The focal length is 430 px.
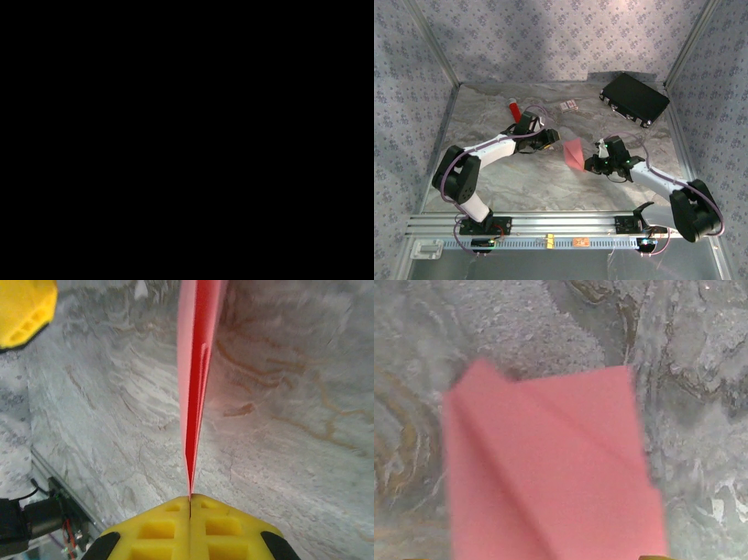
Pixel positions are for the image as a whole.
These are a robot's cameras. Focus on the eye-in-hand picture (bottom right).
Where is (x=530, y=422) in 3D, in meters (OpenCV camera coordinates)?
(-0.014, 0.001, 0.200)

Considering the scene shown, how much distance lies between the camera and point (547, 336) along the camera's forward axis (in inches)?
8.48

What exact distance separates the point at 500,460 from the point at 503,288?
0.077 metres

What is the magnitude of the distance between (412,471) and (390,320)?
5.9 cm

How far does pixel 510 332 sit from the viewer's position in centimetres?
19.7

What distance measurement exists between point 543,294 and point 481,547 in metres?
0.123

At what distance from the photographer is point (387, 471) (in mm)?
159

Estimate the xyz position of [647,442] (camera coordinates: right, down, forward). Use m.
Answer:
(0.058, 0.015, 0.299)

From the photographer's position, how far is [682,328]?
1.051ft

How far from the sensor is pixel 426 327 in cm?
16.5

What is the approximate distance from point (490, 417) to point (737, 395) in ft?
0.988

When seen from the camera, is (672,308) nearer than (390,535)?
No

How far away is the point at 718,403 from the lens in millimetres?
382

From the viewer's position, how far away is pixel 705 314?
1.135ft

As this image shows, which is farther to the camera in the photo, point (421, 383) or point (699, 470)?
point (699, 470)

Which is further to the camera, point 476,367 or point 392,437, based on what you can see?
point 476,367

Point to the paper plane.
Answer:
[549, 494]

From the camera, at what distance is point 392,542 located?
16.3 centimetres
